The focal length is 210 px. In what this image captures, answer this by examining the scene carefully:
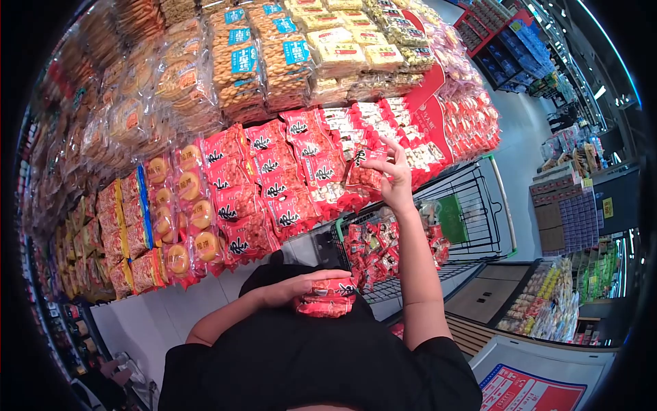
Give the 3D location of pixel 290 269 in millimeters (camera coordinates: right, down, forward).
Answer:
(-318, 474, 1449)

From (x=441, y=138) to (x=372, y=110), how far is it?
21.8 centimetres

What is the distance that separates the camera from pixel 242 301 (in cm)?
31.8

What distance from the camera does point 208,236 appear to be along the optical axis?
13.34 inches

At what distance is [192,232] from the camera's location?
0.34m

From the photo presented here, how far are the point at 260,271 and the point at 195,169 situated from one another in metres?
1.26

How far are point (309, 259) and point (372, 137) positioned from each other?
111.2 cm

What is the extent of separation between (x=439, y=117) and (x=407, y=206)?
0.32 m

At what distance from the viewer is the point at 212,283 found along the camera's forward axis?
126.2cm

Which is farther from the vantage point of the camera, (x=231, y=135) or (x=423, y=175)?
(x=423, y=175)

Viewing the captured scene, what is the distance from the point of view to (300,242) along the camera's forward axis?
1433 mm

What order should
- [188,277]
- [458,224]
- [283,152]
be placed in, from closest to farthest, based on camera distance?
[188,277], [283,152], [458,224]

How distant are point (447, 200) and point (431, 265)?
30.05 inches

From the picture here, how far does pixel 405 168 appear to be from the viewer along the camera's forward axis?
37.9cm

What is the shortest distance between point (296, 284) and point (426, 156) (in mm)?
471

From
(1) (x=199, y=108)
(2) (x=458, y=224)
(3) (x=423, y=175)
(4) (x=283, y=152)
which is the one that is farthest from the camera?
(2) (x=458, y=224)

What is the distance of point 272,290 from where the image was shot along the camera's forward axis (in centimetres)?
31.9

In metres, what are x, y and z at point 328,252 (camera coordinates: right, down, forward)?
(-0.046, 0.347, 1.474)

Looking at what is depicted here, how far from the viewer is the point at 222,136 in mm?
367

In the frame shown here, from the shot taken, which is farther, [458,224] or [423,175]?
[458,224]

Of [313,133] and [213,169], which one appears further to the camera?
[313,133]

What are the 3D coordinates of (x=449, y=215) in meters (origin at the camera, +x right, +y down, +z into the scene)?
(0.624, 0.062, 1.022)

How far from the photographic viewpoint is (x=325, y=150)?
0.47 metres
